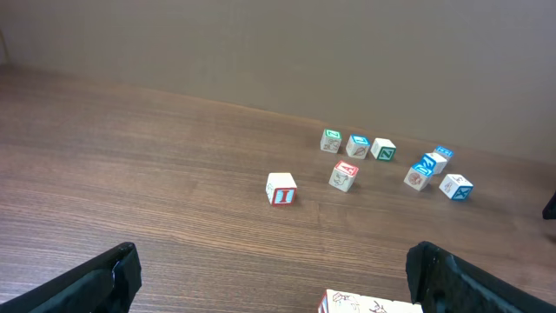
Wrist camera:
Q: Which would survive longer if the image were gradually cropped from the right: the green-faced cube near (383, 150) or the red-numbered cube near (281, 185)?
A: the red-numbered cube
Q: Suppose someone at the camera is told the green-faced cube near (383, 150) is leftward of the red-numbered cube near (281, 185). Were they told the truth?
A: no
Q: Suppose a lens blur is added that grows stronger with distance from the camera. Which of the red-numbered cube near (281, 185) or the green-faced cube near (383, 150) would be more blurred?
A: the green-faced cube
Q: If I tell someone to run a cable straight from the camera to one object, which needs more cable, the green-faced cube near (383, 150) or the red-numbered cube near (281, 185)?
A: the green-faced cube
